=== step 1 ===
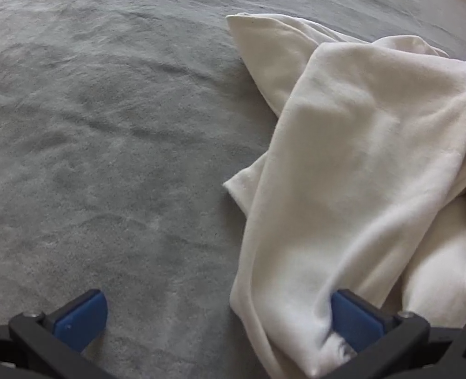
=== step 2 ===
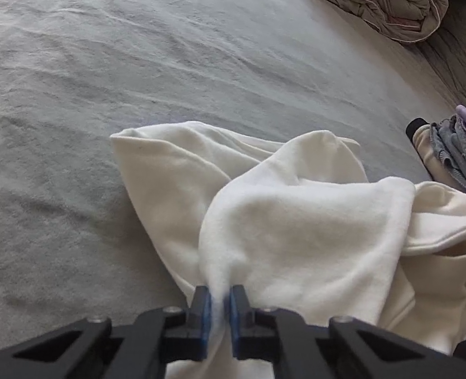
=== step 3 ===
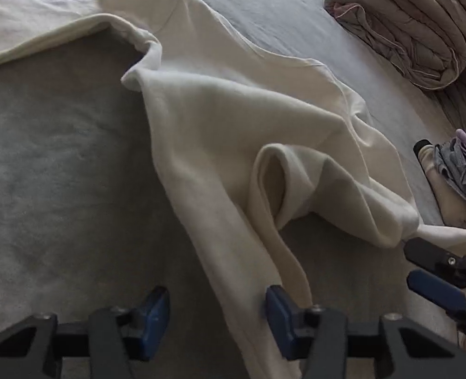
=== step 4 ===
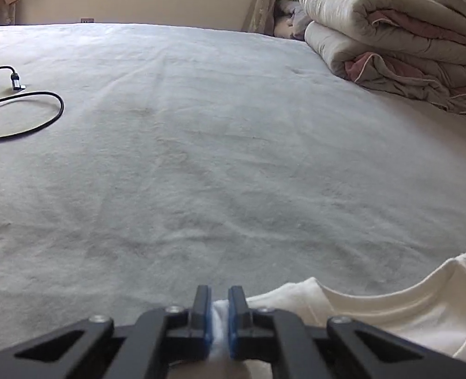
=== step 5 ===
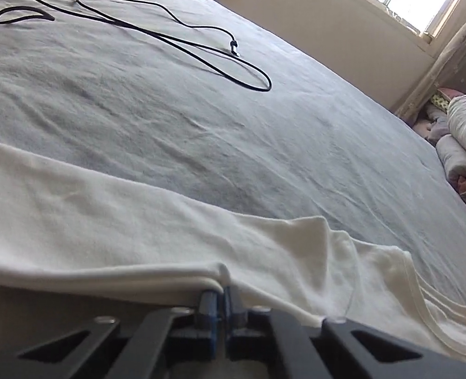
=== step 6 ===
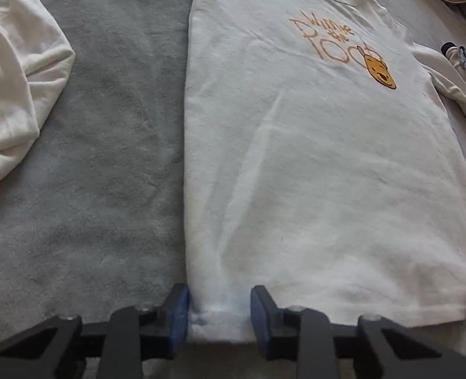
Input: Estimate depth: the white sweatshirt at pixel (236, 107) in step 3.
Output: About 187mm
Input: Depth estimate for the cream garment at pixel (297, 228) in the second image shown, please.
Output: About 172mm
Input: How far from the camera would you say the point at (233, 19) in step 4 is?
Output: About 2008mm
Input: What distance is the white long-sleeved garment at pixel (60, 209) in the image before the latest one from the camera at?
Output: About 155mm
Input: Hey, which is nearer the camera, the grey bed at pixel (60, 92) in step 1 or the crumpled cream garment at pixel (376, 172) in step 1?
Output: The crumpled cream garment
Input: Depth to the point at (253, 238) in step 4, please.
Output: About 247mm
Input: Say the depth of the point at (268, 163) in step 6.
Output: About 209mm
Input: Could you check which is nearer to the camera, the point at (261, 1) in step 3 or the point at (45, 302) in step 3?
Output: The point at (45, 302) in step 3
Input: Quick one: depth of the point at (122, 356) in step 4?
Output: About 70mm
